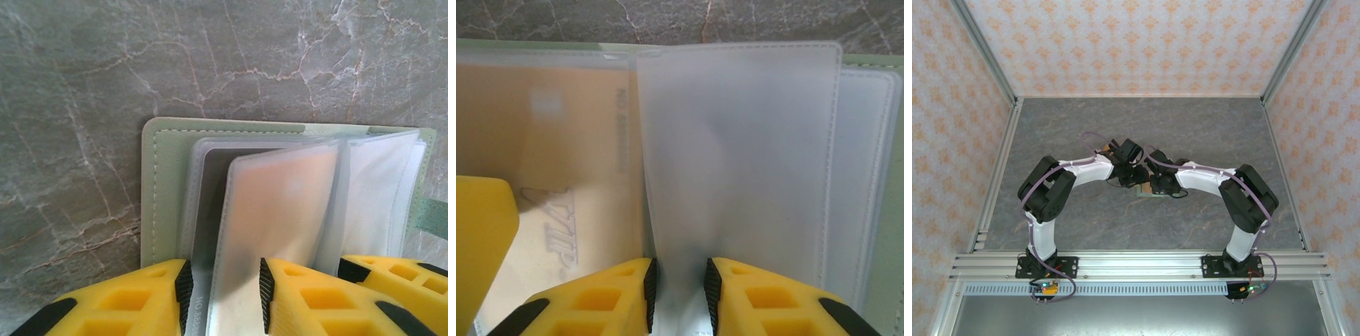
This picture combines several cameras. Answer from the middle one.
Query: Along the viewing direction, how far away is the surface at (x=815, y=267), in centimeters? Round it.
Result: 9 centimeters.
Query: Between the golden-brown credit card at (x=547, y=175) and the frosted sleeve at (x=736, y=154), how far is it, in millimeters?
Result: 62 millimeters.
